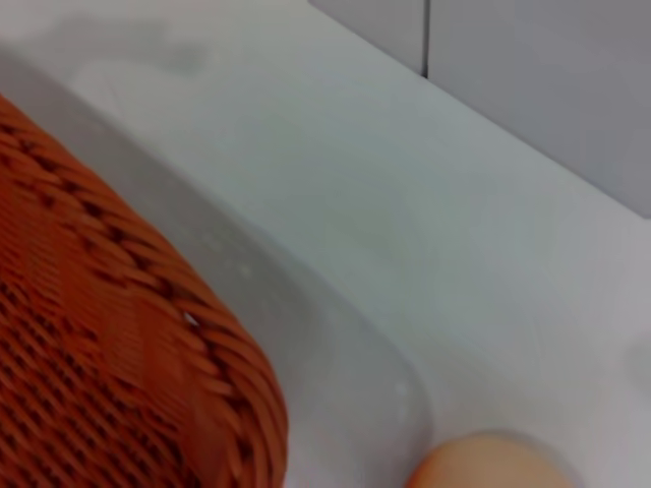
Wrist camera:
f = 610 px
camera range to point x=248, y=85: 30.3 cm
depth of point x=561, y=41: 21.8 cm
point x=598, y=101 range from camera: 22.4 cm
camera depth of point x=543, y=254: 24.7 cm
